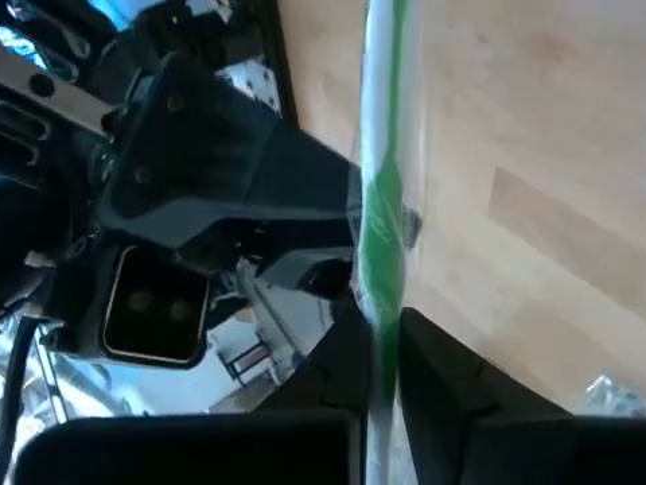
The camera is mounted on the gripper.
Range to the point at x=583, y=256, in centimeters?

27.6 centimeters

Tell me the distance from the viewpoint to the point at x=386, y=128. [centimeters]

8.7 centimeters

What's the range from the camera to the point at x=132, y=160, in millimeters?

132 millimeters

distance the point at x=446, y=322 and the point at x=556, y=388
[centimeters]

13.9 centimeters

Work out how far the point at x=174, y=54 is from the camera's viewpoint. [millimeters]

135 millimeters

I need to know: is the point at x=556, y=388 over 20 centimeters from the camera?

Yes

